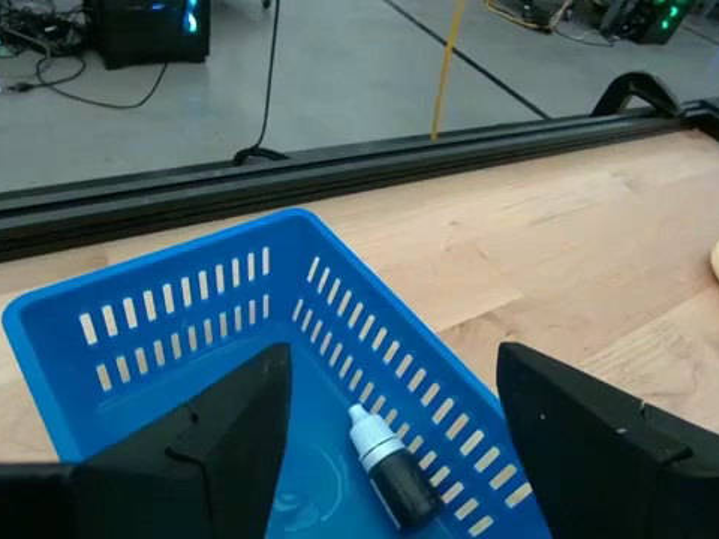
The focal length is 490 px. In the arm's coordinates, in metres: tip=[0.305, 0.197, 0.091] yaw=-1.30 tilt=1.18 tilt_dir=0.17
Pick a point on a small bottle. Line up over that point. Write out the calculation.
Small bottle: at (409, 496)
Where the gripper would land: (309, 519)
Error right in the image: about 0.032 m
Error up in the image: about 0.004 m
Image right, in the arm's axes = (cos(yaw), sin(yaw)) = (cos(-1.30), sin(-1.30)) = (0.267, -0.964)
Image up, in the arm's axes = (-sin(yaw), cos(yaw)) = (0.964, 0.267)
Move = error right * image right + error up * image up = 0.032 * (0.267, -0.964) + 0.004 * (0.964, 0.267) = (0.012, -0.030) m
New position = tip + move = (0.305, 0.197) + (0.012, -0.030) = (0.317, 0.167) m
Length of the move = sqrt(0.012^2 + (-0.030)^2) = 0.032 m
Lined up before moving (within 0.02 m)? 0.032 >= 0.02, so no
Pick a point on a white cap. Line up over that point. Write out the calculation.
White cap: at (376, 442)
Where the gripper would land: (309, 519)
Error right in the image: about 0.021 m
Error up in the image: about 0.022 m
Image right, in the arm's axes = (cos(yaw), sin(yaw)) = (cos(-1.30), sin(-1.30)) = (0.267, -0.964)
Image up, in the arm's axes = (-sin(yaw), cos(yaw)) = (0.964, 0.267)
Move = error right * image right + error up * image up = 0.021 * (0.267, -0.964) + 0.022 * (0.964, 0.267) = (0.027, -0.014) m
New position = tip + move = (0.305, 0.197) + (0.027, -0.014) = (0.332, 0.183) m
Length of the move = sqrt(0.027^2 + (-0.014)^2) = 0.030 m
Lined up before moving (within 0.02 m)? 0.030 >= 0.02, so no
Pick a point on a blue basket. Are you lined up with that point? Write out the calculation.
Blue basket: at (129, 336)
Where the gripper would land: (309, 519)
Error right in the image: about -0.075 m
Error up in the image: about 0.046 m
Image right, in the arm's axes = (cos(yaw), sin(yaw)) = (cos(-1.30), sin(-1.30)) = (0.267, -0.964)
Image up, in the arm's axes = (-sin(yaw), cos(yaw)) = (0.964, 0.267)
Move = error right * image right + error up * image up = -0.075 * (0.267, -0.964) + 0.046 * (0.964, 0.267) = (0.024, 0.085) m
New position = tip + move = (0.305, 0.197) + (0.024, 0.085) = (0.329, 0.282) m
Length of the move = sqrt(0.024^2 + 0.085^2) = 0.088 m
Lined up (within 0.02 m)? 0.088 >= 0.02, so no
